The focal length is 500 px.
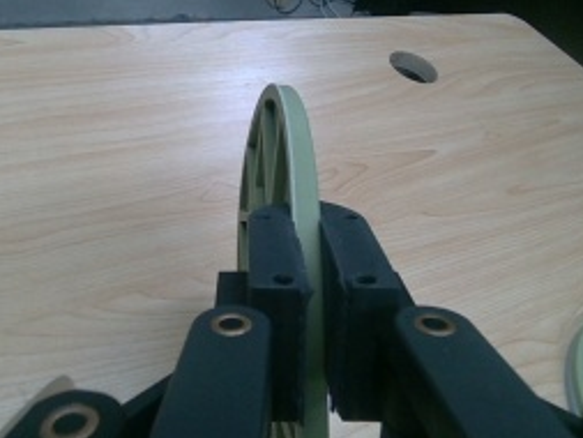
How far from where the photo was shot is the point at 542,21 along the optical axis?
3.713 ft

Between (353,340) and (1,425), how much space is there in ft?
0.592

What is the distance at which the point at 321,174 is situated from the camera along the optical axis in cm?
34.6

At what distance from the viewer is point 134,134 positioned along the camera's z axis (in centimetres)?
31.6

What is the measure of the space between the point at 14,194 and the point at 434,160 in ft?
0.966

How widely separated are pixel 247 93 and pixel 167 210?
136mm

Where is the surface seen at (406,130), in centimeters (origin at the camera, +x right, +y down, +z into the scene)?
(9.1, -7.1, 41.0)

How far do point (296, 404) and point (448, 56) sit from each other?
1.643 feet

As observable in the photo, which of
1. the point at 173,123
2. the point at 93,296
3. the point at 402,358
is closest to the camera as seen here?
the point at 402,358

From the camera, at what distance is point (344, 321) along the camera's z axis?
80 millimetres

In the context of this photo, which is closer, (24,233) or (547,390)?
(24,233)

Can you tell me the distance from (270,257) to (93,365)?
0.167 metres

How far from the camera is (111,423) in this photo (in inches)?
2.23

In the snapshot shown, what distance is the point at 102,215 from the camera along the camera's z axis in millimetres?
270

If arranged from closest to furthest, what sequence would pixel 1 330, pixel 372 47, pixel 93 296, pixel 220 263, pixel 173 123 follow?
pixel 1 330 → pixel 93 296 → pixel 220 263 → pixel 173 123 → pixel 372 47

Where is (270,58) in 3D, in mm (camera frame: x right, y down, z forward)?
(-18, -134, 419)

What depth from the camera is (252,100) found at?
375 mm

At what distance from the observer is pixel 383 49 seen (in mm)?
484

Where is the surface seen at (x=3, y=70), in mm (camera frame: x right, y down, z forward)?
(-192, -99, 317)

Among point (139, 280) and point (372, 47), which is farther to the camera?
point (372, 47)

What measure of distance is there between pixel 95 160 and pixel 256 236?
23.1 centimetres

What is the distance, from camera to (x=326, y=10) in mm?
1745

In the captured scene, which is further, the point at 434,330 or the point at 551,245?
the point at 551,245
